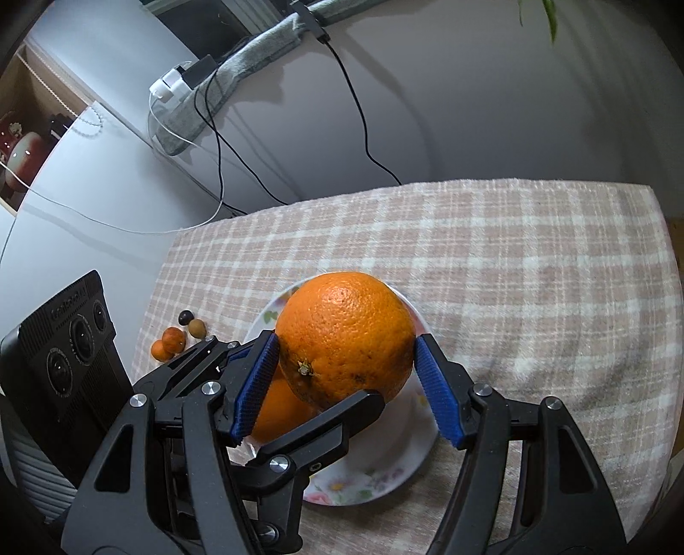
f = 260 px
* **lens-to-point (370, 329) distance:** 10.4 cm
* **lens-to-point (373, 148) distance:** 38.8 cm
* **point (370, 329) ↔ point (196, 185) distance:** 65.4 cm
* **point (233, 125) observed depth:** 38.8 cm
* **point (257, 439) depth estimate:** 15.1 cm
* **depth at point (424, 94):** 27.4 cm
